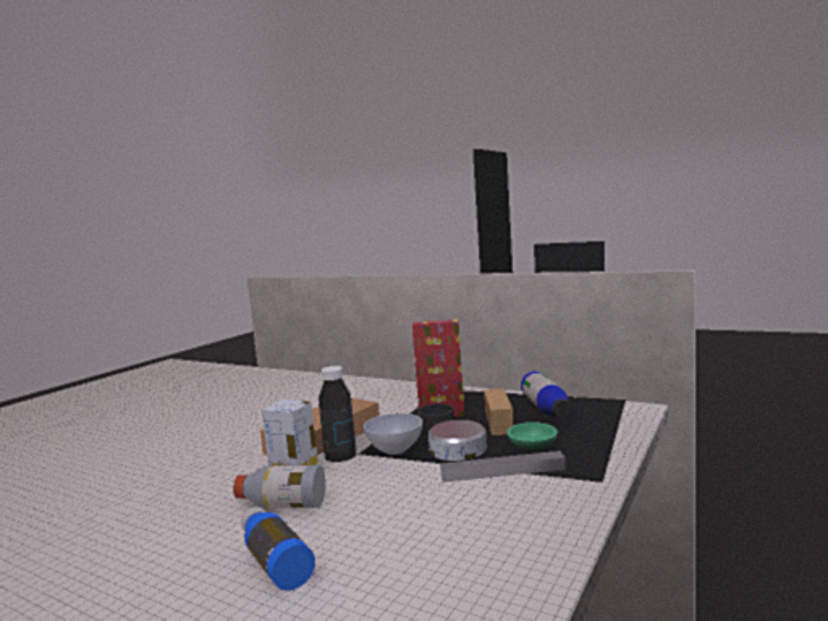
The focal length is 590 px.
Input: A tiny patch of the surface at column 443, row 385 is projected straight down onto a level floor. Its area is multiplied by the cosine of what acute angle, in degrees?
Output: 90 degrees.
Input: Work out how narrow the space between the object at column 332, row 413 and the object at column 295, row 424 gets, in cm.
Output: 5.5 centimetres.
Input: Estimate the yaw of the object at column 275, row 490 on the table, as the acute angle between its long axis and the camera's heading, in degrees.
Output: 80 degrees.
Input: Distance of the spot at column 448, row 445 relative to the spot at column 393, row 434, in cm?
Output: 8.2 centimetres.
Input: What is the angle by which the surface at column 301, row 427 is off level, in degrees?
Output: 89 degrees.
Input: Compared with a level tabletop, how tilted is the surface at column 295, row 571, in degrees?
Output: 90 degrees.
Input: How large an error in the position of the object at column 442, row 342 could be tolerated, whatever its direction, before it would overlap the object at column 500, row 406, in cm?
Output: 3.7 centimetres.
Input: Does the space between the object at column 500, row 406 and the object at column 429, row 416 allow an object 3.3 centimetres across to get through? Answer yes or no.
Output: Yes.
